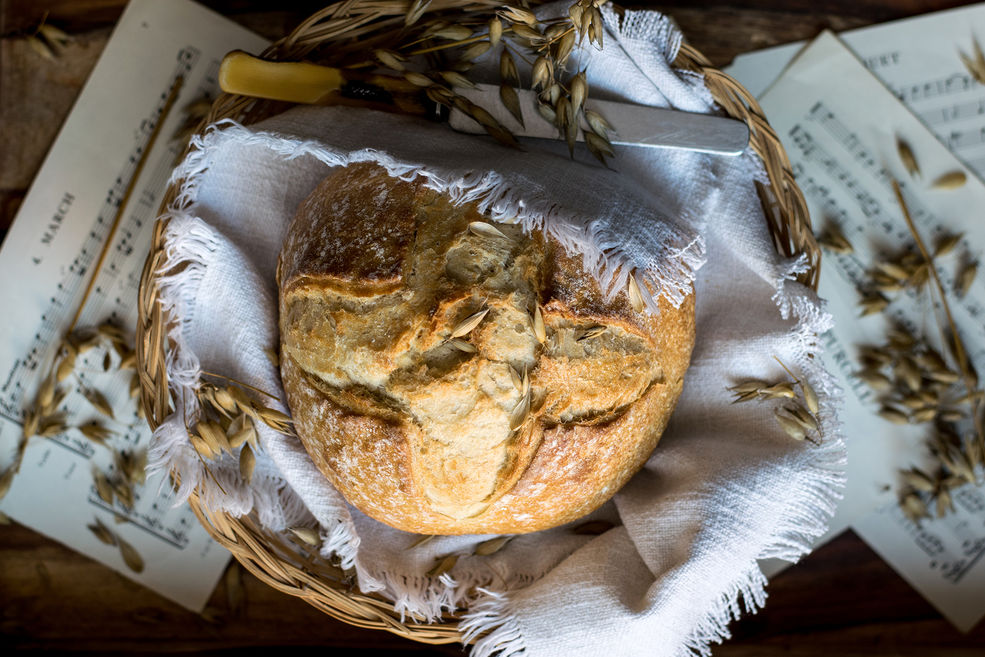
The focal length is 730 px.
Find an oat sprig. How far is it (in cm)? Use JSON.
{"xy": [790, 413], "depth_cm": 33.9}
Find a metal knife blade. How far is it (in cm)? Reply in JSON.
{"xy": [616, 117], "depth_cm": 33.5}
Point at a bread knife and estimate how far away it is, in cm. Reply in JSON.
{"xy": [487, 97], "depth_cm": 33.1}
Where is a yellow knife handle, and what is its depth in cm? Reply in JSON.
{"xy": [323, 85], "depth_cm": 34.0}
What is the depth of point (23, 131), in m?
0.413
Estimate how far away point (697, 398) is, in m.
0.365
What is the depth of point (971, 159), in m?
0.425
